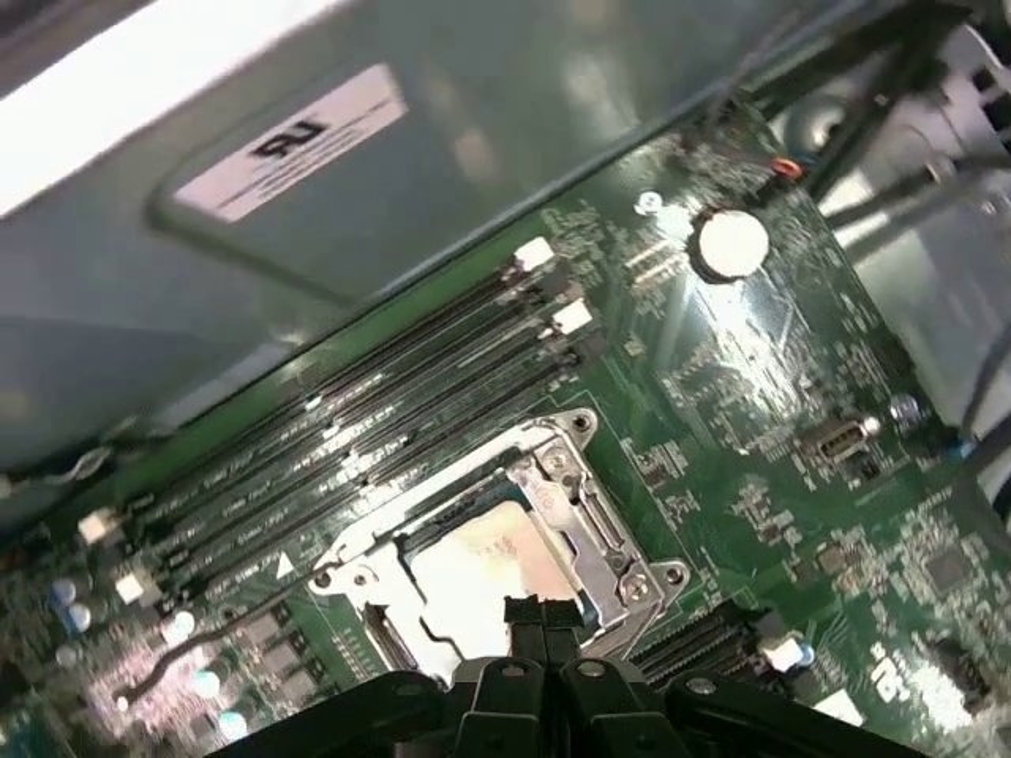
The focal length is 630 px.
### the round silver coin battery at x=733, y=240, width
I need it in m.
It measures about 0.021 metres.

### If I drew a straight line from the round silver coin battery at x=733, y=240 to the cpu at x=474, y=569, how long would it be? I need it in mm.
Approximately 125 millimetres.

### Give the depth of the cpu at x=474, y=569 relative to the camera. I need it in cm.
Its depth is about 18.8 centimetres.

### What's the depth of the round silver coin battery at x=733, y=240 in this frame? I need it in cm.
It's 18.6 centimetres away.

